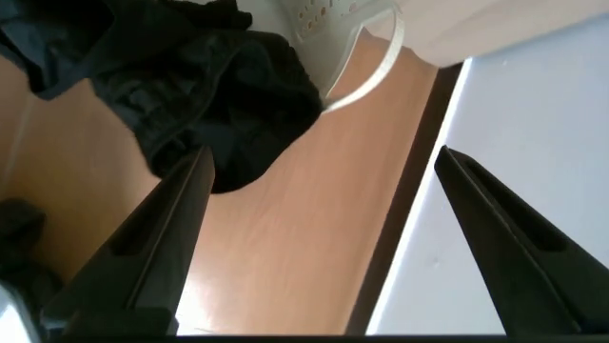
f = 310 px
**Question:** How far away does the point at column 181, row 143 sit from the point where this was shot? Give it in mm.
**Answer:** 356 millimetres

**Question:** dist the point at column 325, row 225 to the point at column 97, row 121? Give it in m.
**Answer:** 0.541 metres

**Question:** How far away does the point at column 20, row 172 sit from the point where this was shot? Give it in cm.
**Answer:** 61.8 centimetres

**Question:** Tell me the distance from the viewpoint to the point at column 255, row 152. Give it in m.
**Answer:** 0.361 metres

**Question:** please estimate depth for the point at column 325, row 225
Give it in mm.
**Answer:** 747 millimetres

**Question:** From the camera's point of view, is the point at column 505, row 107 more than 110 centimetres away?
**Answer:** no

